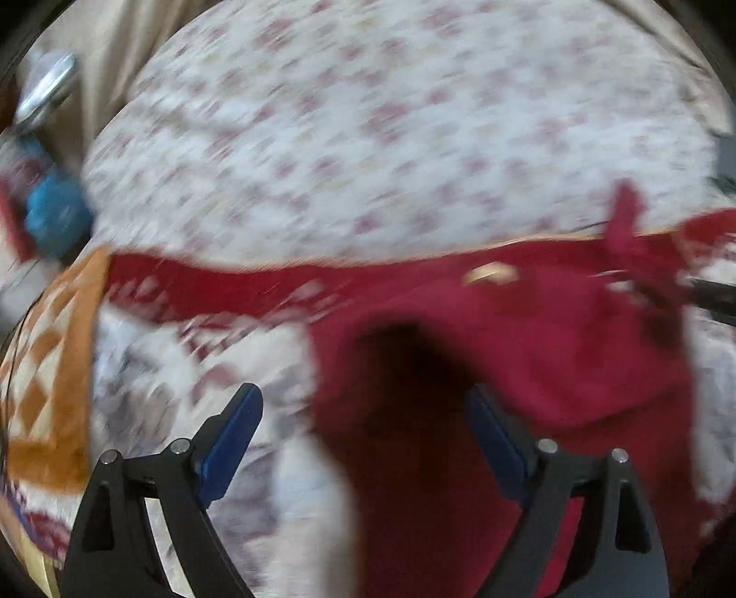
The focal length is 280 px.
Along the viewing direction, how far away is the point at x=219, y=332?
332 mm
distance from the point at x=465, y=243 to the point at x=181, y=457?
380 mm
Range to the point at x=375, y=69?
284 mm
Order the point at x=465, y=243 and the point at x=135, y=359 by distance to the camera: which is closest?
the point at x=135, y=359
